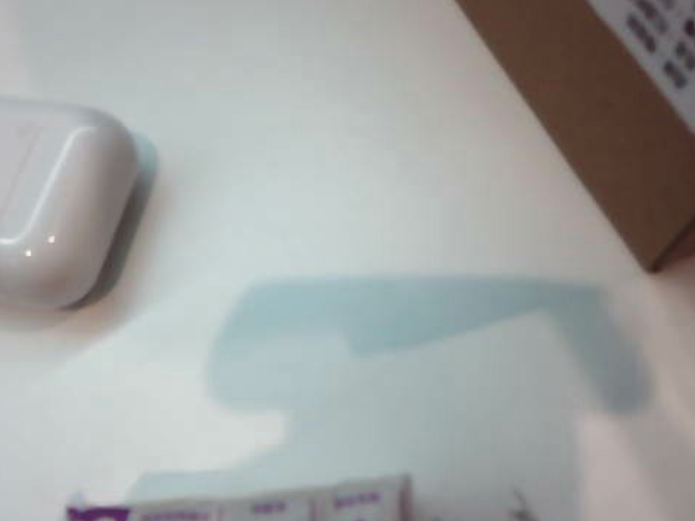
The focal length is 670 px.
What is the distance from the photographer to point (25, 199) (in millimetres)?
124

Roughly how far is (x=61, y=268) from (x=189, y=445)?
1.63 inches

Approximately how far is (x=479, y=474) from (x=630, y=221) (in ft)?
0.183

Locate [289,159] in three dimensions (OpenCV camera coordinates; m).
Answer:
(-0.013, -0.022, 0.149)

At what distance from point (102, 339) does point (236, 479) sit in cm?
4.1

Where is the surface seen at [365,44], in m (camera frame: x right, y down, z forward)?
(0.004, -0.051, 0.161)

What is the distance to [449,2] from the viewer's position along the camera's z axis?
0.538ft

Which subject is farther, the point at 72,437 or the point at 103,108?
the point at 103,108

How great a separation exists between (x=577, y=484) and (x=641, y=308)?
0.119 feet

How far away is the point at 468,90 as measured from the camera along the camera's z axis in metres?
0.154

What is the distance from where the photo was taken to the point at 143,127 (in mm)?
155

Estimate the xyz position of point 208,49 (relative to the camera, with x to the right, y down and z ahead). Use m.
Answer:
(-0.034, -0.051, 0.163)

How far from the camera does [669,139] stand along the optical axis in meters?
0.110

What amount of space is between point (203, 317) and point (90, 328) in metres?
0.024

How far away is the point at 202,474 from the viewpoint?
0.122m

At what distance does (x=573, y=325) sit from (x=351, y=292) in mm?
43

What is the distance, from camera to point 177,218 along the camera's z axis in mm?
145

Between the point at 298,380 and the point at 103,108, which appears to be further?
the point at 103,108

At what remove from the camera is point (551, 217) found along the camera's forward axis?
140mm

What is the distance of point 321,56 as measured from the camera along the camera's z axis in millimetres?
160
